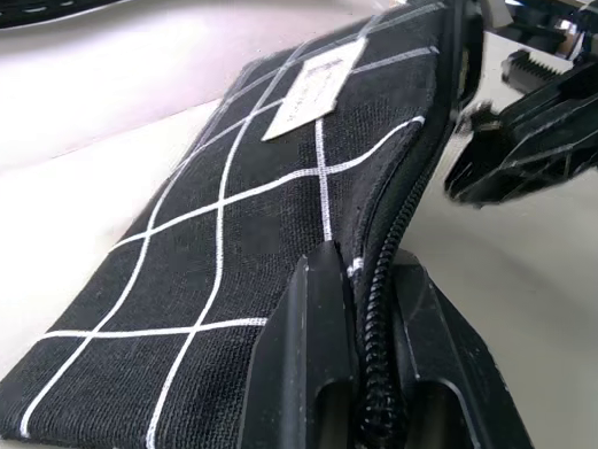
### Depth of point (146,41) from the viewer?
0.300 metres.

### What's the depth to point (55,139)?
0.203 metres.

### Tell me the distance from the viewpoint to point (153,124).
0.228 metres.

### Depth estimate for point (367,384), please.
0.067 metres.

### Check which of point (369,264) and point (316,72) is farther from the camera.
Point (316,72).

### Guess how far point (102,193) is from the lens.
0.183 metres.

